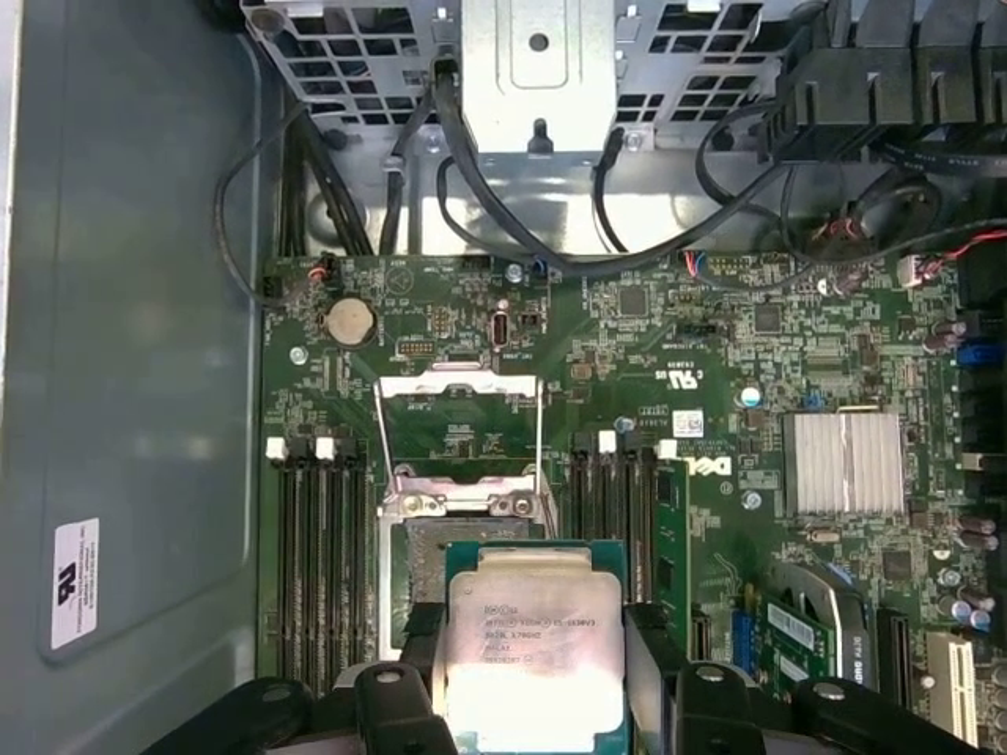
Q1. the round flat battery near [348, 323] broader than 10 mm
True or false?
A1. true

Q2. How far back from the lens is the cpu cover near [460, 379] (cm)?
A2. 22.2 cm

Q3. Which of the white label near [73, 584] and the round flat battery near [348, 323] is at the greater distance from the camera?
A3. the round flat battery

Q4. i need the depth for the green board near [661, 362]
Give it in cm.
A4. 27.0 cm

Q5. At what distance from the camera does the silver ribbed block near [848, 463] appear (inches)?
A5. 10.1 in

